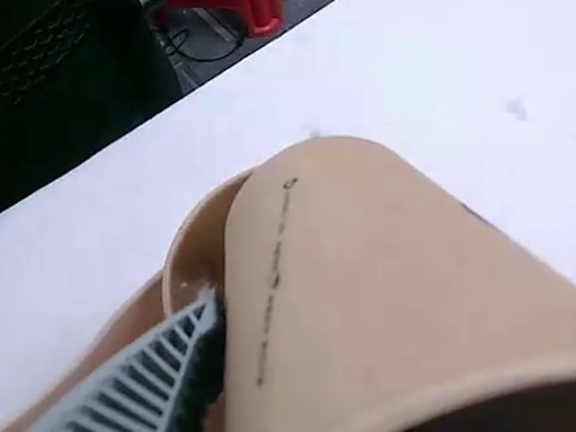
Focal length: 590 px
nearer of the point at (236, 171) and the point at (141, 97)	the point at (236, 171)
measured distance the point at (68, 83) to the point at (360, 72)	37.9 centimetres
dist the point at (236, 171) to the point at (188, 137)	4.8 centimetres
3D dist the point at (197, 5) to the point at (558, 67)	119.0 centimetres
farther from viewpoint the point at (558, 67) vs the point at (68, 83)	the point at (68, 83)
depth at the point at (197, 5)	144.2 centimetres
